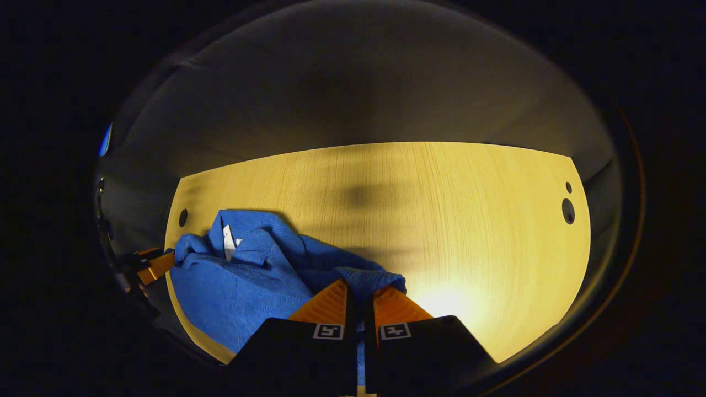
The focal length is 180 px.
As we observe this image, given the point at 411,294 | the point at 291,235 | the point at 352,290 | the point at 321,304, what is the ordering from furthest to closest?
the point at 291,235
the point at 411,294
the point at 352,290
the point at 321,304

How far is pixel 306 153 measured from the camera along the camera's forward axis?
11.72 inches

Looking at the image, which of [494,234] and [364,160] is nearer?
[494,234]

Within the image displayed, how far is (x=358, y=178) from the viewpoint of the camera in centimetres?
26.1

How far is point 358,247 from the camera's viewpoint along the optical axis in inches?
8.69

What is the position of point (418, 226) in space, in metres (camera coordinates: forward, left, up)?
(0.216, -0.082, -0.035)

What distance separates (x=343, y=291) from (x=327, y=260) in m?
0.102

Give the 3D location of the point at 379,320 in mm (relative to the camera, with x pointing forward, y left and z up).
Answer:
(79, -14, -75)

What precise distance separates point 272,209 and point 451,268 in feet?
0.928

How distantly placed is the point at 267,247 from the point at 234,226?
98 mm

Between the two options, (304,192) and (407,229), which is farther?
(304,192)

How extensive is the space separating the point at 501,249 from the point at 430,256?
0.114m

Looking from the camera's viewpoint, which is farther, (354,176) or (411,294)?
(354,176)

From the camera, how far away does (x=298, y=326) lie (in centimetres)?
6.2

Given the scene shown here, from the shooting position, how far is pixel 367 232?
0.741 feet

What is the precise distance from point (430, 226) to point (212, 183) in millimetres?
478

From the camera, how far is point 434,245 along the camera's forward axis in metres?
0.202

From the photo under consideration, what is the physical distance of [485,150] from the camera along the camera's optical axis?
0.789 feet

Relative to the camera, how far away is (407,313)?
0.083 metres

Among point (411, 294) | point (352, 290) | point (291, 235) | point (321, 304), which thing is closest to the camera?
point (321, 304)

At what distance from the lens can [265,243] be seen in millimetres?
210

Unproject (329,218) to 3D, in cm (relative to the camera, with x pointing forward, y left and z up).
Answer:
(24.4, 3.5, -2.5)

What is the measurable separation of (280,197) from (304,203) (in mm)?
50
